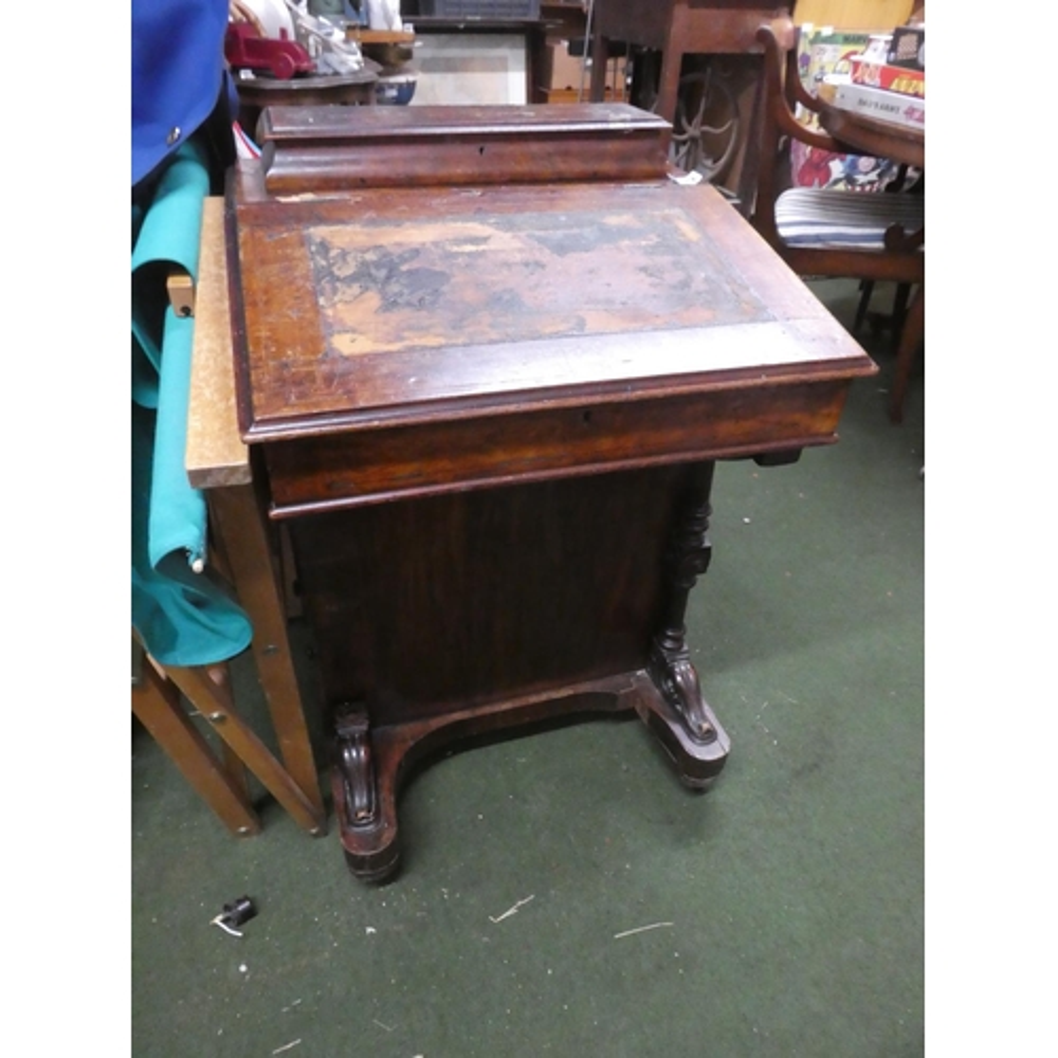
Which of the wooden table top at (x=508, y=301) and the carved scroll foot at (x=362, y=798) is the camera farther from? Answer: The carved scroll foot.
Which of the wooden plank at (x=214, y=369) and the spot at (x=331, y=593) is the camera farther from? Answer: The spot at (x=331, y=593).
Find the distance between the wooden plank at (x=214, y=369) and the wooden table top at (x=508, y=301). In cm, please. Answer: 28.2 cm.
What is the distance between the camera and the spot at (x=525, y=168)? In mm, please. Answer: 1243 mm.
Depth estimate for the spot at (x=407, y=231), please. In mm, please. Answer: 1114 mm.
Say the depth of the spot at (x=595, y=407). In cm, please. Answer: 96.9 cm.
